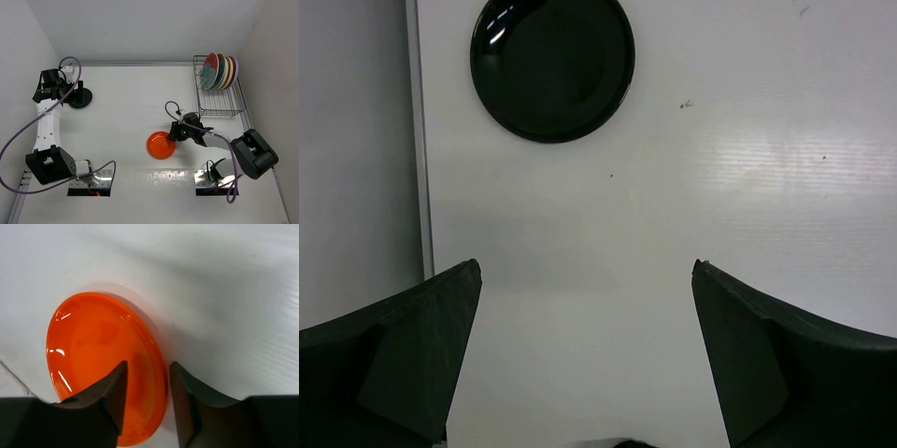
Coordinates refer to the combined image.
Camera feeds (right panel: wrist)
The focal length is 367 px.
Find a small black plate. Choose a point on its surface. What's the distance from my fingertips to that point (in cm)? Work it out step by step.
Where the fingertips would meet: pixel (584, 270), depth ~ 14.9 cm
Small black plate: pixel (552, 65), depth ~ 33.2 cm
Forward = object depth - fingertip depth = 33.2 - 14.9 = 18.3 cm
Right of the fingertips ~ -3.8 cm
Down from the fingertips ~ -16.3 cm
Total distance = sqrt(forward**2 + right**2 + down**2) = sqrt(18.3**2 + (-3.8)**2 + (-16.3)**2) = 24.8 cm
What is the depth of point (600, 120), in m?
0.33
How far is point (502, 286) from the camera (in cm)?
37.9
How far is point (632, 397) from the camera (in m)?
0.38
